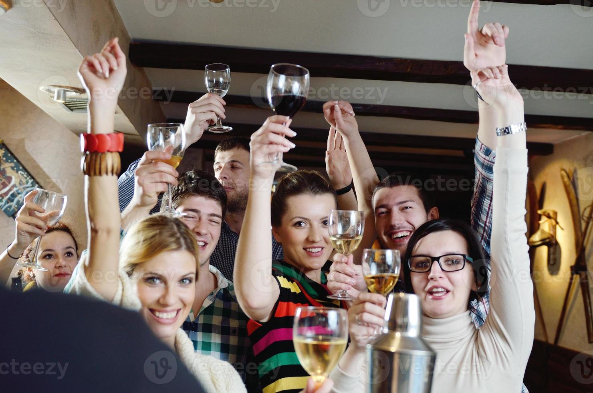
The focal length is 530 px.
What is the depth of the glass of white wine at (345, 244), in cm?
138.5
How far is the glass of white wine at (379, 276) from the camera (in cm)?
115.4
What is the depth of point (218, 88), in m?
2.06
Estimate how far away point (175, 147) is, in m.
1.27
